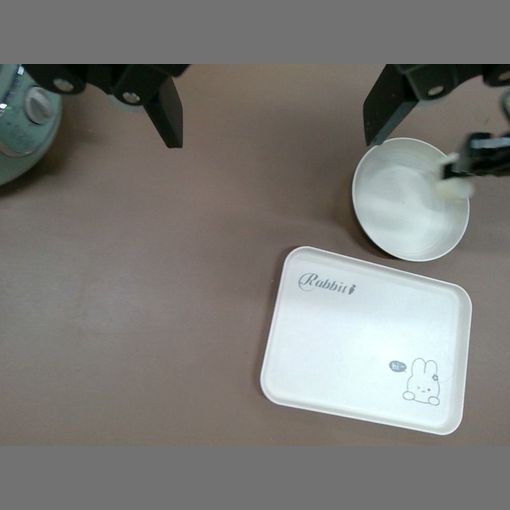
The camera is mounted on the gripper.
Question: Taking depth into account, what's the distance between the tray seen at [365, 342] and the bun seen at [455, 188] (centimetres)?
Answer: roughly 28.9 centimetres

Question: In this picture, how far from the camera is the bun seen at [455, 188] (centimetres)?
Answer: roughly 49.4 centimetres

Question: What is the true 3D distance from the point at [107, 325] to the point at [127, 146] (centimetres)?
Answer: roughly 25.0 centimetres

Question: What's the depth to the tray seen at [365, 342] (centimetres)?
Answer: roughly 45.0 centimetres

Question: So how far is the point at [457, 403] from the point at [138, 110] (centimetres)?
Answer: roughly 64.1 centimetres

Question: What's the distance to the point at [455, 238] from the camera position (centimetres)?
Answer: roughly 47.4 centimetres

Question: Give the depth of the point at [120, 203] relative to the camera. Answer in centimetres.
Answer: roughly 42.5 centimetres

